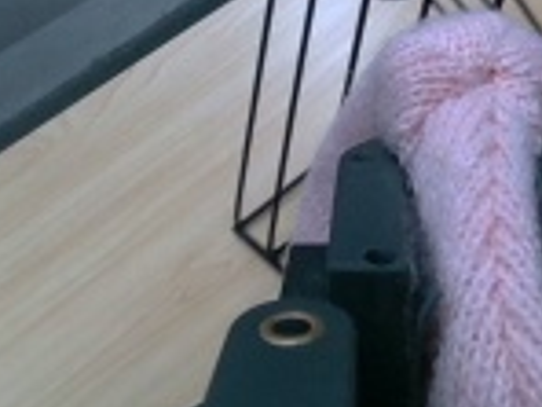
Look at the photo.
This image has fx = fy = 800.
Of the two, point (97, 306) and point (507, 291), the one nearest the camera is point (507, 291).
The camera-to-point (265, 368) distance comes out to 6.7 centimeters.
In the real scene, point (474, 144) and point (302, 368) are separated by 3.8 centimeters, point to point.
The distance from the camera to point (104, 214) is 47.8 centimeters.
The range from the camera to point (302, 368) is 6.7 centimeters.
